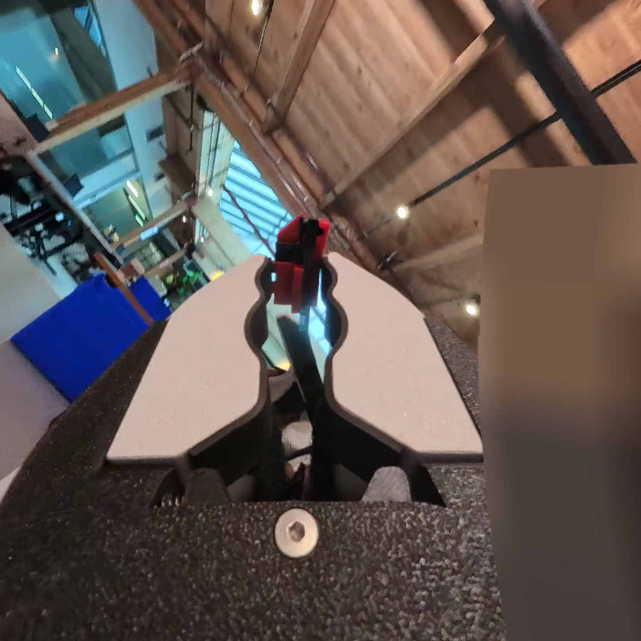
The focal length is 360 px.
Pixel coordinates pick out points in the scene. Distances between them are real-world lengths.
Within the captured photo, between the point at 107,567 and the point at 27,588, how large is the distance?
12 mm

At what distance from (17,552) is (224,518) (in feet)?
0.099

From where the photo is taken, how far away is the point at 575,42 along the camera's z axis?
6.395 feet

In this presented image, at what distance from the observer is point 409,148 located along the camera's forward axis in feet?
10.780

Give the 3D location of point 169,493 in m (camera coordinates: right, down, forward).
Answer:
(-0.026, 0.029, 0.064)

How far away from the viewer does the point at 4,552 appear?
0.053 meters

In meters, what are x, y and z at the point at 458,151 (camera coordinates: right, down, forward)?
(1.134, -1.434, 2.945)

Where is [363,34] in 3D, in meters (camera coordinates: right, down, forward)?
(0.357, -2.431, 2.816)

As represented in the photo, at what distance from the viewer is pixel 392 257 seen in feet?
14.894

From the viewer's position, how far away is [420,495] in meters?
0.068

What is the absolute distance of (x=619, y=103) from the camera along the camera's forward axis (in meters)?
2.018

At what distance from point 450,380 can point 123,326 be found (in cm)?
40.2

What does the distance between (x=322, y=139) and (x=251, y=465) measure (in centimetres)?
459.7

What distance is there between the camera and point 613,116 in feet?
6.815

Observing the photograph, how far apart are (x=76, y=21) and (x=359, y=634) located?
639.2cm

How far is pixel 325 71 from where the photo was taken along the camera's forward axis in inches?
132.74

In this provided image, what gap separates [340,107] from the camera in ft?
11.665
